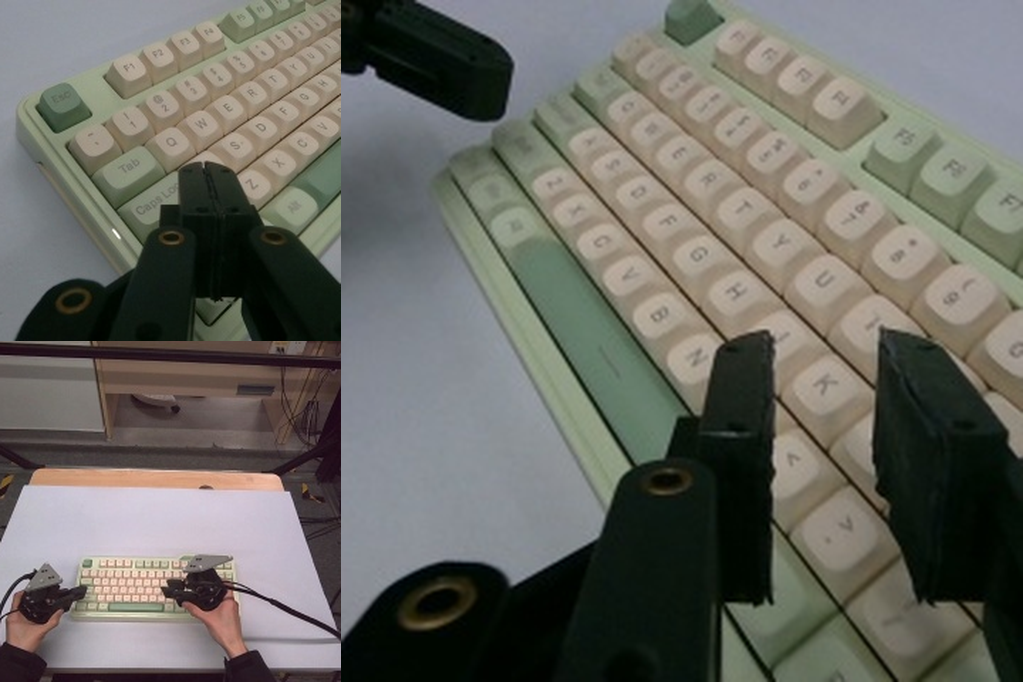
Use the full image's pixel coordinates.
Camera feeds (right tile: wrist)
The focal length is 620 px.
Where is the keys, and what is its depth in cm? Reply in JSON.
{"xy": [825, 390], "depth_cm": 14.3}
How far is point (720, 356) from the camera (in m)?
0.093
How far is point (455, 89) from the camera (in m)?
0.198
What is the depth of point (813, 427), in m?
0.141
